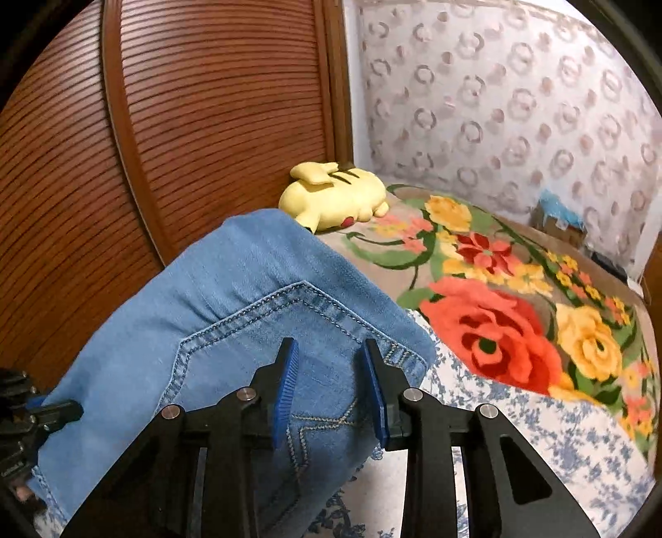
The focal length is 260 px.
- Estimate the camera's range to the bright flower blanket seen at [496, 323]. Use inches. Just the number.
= 20.6
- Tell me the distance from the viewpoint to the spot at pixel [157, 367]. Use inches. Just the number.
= 4.8
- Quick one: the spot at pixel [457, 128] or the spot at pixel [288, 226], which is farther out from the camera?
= spot at pixel [457, 128]
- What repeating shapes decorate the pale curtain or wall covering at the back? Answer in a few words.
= Rings and small dots
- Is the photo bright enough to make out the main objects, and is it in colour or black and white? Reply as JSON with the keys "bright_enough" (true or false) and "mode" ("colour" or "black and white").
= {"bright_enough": true, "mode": "colour"}
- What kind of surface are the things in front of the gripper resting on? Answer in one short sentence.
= They are resting on what looks like a bed with patterned fabric.
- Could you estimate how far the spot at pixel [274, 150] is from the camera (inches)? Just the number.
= 28.4
